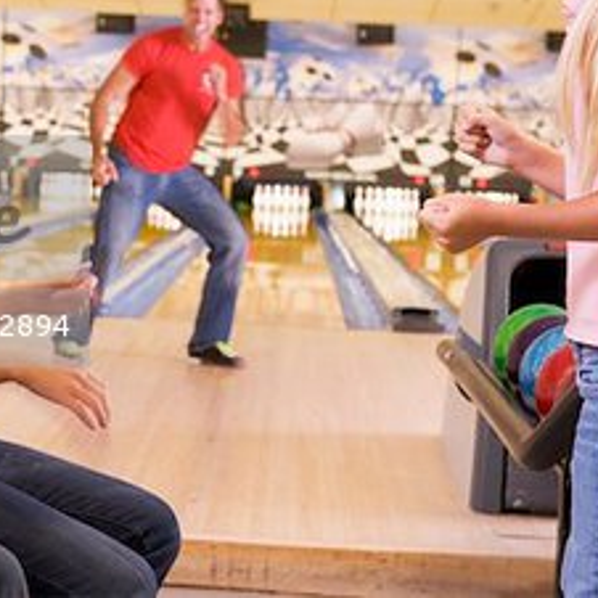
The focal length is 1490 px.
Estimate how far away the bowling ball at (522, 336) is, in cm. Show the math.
Edge pixels: (557, 305), (496, 373)
True span: about 15.4 cm
Span in pixels = sqrt((557 - 496)^2 + (373 - 305)^2) = 91 px
Depth = focal length * true span / span in pixels = 1490 * 15.4 / 91 = 252.2 cm
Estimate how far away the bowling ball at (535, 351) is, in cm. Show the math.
Edge pixels: (536, 316), (536, 395)
True span: about 12.6 cm
Span in pixels = 395 - 316 = 79 px
Depth = focal length * true span / span in pixels = 1490 * 12.6 / 79 = 237.6 cm
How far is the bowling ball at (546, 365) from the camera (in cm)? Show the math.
Edge pixels: (567, 339), (524, 401)
True span: about 11.3 cm
Span in pixels = sqrt((567 - 524)^2 + (401 - 339)^2) = 75 px
Depth = focal length * true span / span in pixels = 1490 * 11.3 / 75 = 224.5 cm
